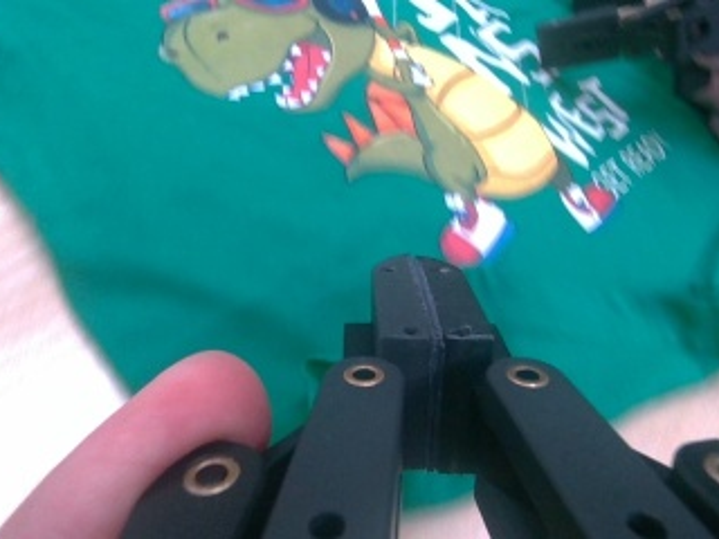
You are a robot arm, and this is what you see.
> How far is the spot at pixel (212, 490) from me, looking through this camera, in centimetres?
approx. 5.4 centimetres
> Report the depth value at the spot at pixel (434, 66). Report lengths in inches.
approx. 9.1 inches
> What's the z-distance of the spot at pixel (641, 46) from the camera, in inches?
approx. 8.9 inches
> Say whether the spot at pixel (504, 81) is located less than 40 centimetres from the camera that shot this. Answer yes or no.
yes
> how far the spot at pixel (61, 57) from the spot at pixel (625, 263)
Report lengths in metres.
approx. 0.226 metres
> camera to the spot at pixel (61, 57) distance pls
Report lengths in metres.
approx. 0.170 metres
